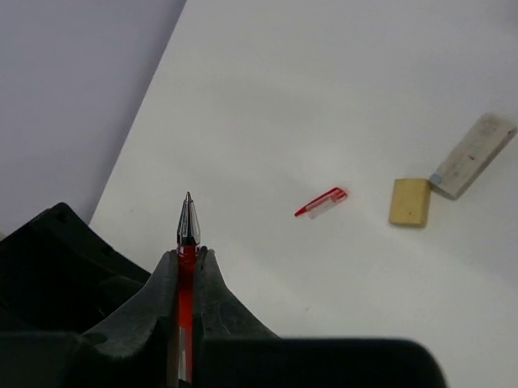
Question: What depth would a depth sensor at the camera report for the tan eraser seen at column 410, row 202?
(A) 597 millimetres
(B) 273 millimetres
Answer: (B)

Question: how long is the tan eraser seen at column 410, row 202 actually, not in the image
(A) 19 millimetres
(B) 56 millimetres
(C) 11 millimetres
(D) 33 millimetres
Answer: (D)

